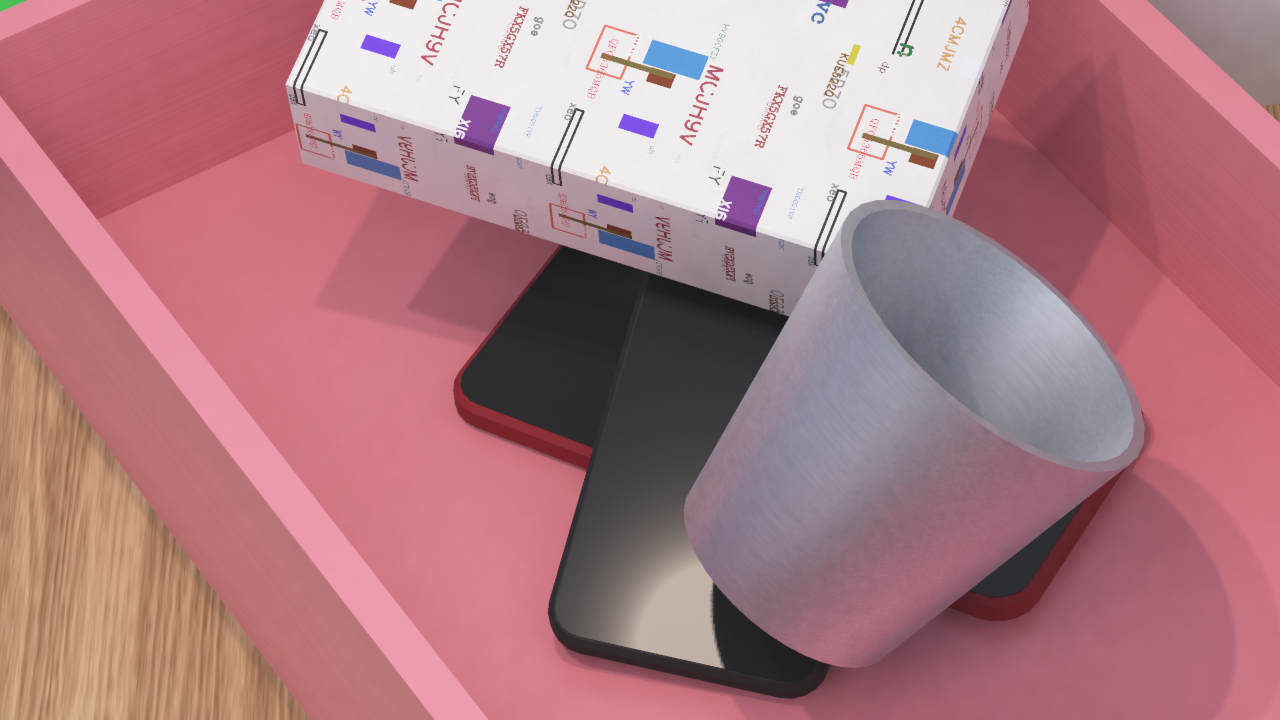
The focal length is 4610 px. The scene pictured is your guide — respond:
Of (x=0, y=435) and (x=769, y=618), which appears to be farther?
(x=0, y=435)

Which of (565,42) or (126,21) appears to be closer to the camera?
(565,42)

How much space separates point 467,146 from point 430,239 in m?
0.111

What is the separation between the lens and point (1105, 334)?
116.0 centimetres

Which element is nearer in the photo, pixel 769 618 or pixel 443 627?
pixel 769 618

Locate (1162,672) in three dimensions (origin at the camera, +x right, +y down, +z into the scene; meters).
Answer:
(0.123, 0.073, 1.083)

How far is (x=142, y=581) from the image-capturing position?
1.127m

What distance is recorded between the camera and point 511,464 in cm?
114.2

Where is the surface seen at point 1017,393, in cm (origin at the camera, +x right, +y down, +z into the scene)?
(8.7, 0.8, 106.7)

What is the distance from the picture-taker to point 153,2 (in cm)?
117.6

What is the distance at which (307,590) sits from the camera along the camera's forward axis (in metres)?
1.043

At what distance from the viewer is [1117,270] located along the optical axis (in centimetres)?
117.5

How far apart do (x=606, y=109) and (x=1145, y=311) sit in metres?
0.162

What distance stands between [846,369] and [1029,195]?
205 millimetres

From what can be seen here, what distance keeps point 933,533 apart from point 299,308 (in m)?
0.235

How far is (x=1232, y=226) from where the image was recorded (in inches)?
44.43

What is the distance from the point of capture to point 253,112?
121.9cm

